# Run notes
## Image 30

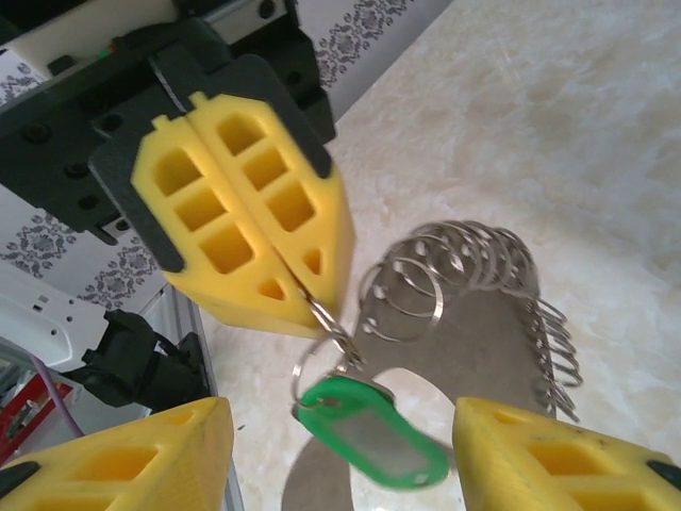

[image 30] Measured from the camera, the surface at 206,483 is 7.9 cm away.
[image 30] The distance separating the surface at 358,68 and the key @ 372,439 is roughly 75.9 cm.
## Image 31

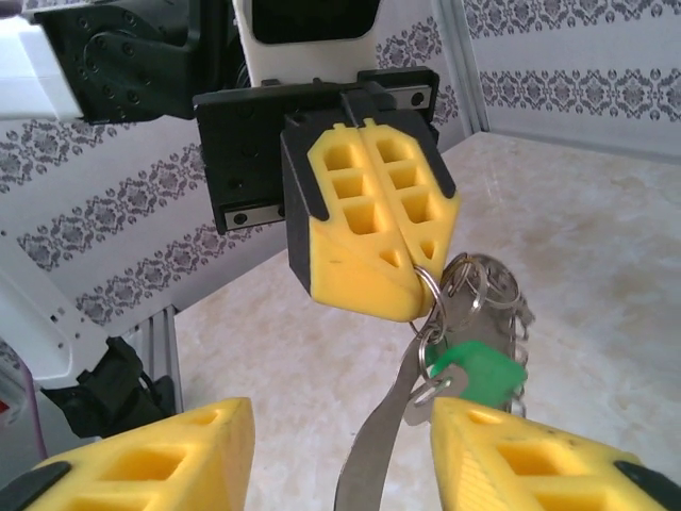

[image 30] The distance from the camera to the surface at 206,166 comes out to 10.2 cm.
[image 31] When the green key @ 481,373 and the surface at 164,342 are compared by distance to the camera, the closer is the green key @ 481,373.
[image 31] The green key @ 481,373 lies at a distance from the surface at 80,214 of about 73.2 cm.
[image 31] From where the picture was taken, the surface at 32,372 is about 40.5 cm away.
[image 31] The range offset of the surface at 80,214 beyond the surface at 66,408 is 25.6 cm.
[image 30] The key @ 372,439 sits 11.4 cm from the camera.
